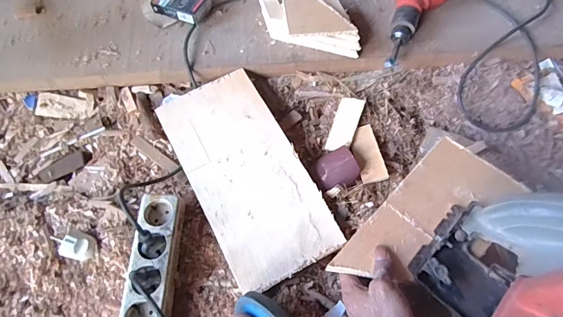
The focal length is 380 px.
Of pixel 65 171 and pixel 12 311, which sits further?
pixel 65 171

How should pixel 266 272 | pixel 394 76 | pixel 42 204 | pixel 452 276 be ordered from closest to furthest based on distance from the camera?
pixel 452 276 → pixel 266 272 → pixel 42 204 → pixel 394 76

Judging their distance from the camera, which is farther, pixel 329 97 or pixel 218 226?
pixel 329 97

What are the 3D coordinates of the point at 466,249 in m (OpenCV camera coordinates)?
(0.219, 0.108, 0.450)

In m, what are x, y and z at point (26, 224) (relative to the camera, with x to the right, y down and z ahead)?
(-0.371, 0.097, 0.553)

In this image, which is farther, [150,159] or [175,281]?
[150,159]

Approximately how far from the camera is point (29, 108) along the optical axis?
2.079 feet

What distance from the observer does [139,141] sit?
0.61 metres

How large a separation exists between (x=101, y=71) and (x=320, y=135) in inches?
14.73

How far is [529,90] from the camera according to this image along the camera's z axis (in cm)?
63.6

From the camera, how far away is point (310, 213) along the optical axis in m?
0.53

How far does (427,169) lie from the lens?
50.7 cm

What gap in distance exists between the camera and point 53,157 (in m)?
0.61

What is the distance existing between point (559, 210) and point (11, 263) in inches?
26.46

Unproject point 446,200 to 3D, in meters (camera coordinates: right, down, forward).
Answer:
(0.211, 0.054, 0.486)

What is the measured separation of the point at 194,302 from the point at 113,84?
0.38m

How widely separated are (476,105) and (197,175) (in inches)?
18.57

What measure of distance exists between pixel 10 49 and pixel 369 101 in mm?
605

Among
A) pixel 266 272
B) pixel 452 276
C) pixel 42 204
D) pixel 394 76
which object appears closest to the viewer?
pixel 452 276

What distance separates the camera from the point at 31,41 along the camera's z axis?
64.3 cm

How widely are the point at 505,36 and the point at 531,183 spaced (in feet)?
0.82

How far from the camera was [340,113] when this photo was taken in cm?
61.6

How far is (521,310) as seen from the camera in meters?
0.33
